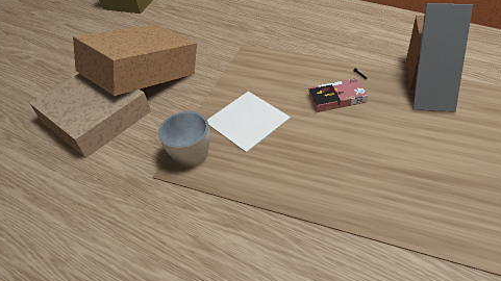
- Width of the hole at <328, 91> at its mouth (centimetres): 1.6
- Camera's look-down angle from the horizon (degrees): 47
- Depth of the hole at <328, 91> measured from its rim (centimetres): 0.6
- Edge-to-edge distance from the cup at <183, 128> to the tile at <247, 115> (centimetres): 2.2
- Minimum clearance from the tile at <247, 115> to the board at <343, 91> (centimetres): 3.1
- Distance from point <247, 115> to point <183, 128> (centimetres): 7.7
